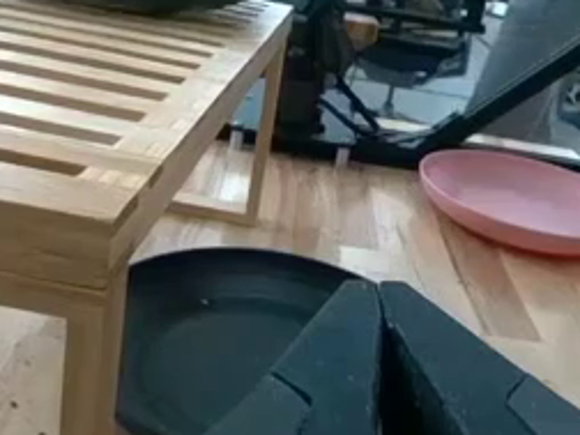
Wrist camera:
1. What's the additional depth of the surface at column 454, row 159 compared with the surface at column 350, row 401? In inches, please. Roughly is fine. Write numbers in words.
twenty-seven inches
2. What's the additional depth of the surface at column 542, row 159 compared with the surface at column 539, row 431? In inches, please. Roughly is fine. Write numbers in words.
twenty-nine inches
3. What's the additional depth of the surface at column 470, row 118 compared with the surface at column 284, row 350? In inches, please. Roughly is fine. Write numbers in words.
thirteen inches
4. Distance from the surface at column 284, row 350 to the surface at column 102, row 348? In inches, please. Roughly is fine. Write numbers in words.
ten inches
